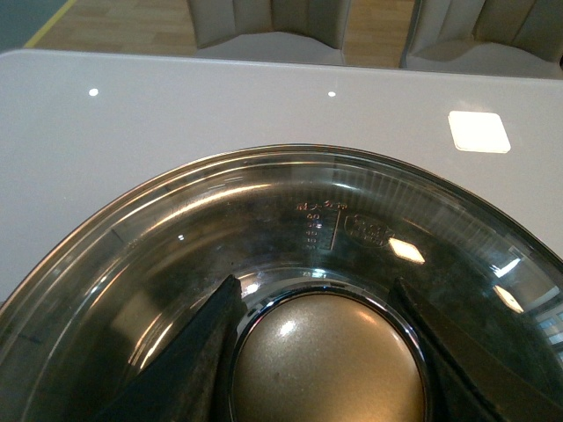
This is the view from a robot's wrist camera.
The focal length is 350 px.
Tell me how far it is between the spot at pixel (47, 315) and the spot at pixel (433, 182). In cm, please. Roughly is fine. 18
I'm trying to tell which is farther from the camera, the lid knob at (330, 364) or the spot at pixel (13, 263). spot at pixel (13, 263)
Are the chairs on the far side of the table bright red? No, the chairs on the far side of the table are a greyish beige.
The spot at pixel (433, 182) or the spot at pixel (47, 315): which one is nearer the camera? spot at pixel (47, 315)
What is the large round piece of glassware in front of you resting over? It is over a white tabletop.
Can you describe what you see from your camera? A round, transparent lid with a shiny knob fills most of the close-up view, with dark shapes on either side of the knob. Behind it is a pale table surface with bright light reflections. Parts of two seats and a wood-look floor are visible at the top.
